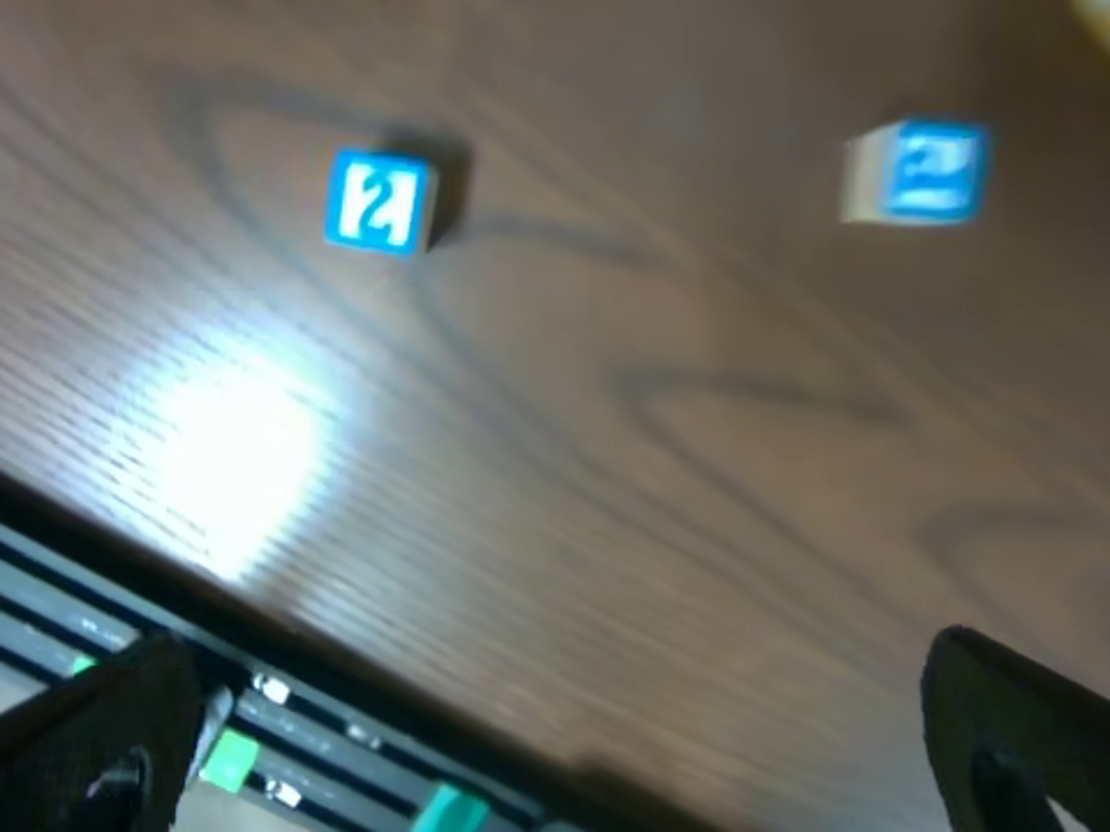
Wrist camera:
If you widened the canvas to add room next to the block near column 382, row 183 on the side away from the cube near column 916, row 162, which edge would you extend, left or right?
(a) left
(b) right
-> a
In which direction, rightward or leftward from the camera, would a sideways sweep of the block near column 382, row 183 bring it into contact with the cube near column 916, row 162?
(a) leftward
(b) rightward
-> b
